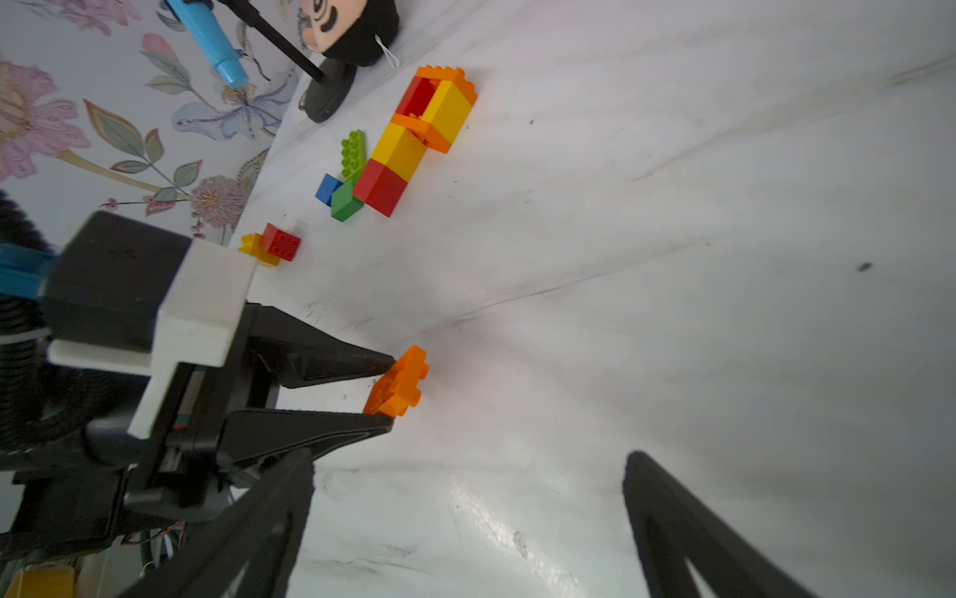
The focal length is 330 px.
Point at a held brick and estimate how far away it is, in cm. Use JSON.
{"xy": [398, 383], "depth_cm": 17.4}
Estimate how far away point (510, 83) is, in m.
0.29
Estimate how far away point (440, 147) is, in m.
0.31
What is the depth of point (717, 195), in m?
0.18
